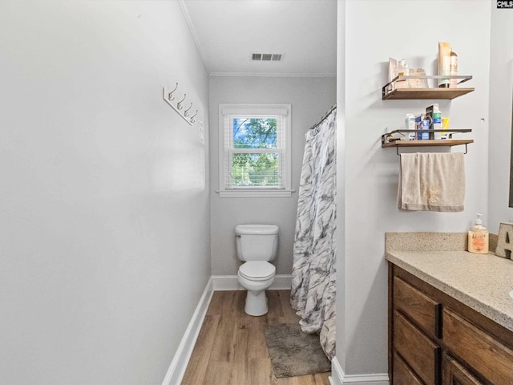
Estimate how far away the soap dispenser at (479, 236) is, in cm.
139.6
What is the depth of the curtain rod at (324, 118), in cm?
215.8
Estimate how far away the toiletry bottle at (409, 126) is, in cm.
138.8
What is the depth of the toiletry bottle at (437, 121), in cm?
135.5
